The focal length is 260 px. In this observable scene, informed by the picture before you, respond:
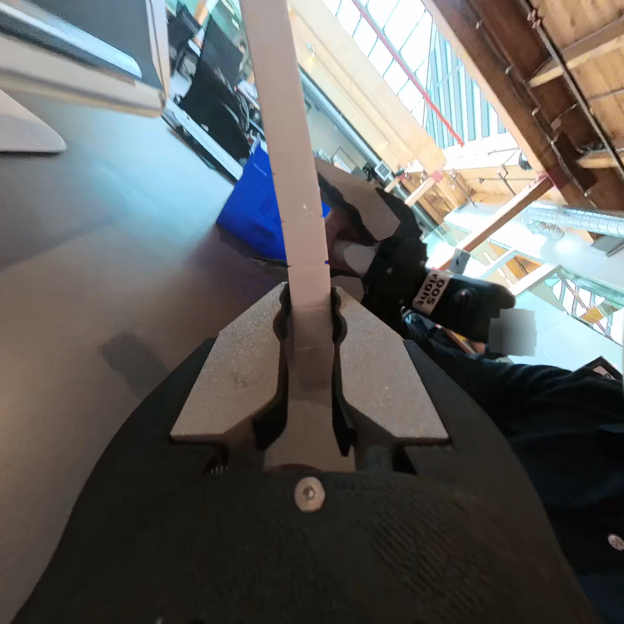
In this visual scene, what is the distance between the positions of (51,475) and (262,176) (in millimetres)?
320

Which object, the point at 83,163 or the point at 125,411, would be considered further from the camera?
the point at 83,163

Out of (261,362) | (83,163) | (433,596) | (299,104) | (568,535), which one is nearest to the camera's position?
(433,596)

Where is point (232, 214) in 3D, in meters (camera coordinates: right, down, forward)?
(-0.108, -0.132, 0.353)

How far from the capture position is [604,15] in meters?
2.380

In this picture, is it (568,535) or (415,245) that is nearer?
(415,245)

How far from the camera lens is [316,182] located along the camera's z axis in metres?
0.116

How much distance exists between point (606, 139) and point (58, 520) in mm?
4447

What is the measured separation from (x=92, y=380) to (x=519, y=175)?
628.9cm

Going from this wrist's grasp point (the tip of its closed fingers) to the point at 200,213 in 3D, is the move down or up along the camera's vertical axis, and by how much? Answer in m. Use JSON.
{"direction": "up", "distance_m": 0.115}

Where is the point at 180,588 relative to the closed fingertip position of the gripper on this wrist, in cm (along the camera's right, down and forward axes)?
(-1.9, 5.6, -11.3)

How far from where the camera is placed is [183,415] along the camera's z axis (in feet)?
0.223

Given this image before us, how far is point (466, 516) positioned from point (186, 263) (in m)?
0.268

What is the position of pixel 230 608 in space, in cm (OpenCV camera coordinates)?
(-1.2, 4.3, 3.8)

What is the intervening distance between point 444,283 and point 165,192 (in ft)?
1.080

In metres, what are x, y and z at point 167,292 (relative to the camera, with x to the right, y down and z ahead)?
(-0.116, -0.016, 0.211)

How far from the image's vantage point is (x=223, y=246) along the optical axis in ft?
1.078

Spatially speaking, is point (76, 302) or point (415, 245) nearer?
point (76, 302)

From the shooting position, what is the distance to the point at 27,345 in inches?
4.89

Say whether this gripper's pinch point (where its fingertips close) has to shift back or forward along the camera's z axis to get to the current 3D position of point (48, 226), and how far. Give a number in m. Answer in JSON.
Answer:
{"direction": "forward", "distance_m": 0.023}

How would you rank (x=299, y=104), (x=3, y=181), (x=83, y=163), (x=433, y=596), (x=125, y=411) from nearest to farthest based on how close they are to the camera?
(x=433, y=596) < (x=299, y=104) < (x=125, y=411) < (x=3, y=181) < (x=83, y=163)

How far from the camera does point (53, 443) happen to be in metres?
0.109

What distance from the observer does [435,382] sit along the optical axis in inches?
3.09

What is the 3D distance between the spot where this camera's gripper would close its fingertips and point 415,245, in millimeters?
126

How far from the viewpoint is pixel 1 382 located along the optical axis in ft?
0.362

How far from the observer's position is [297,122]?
0.112 meters

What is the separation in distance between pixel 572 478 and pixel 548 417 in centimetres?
8.6
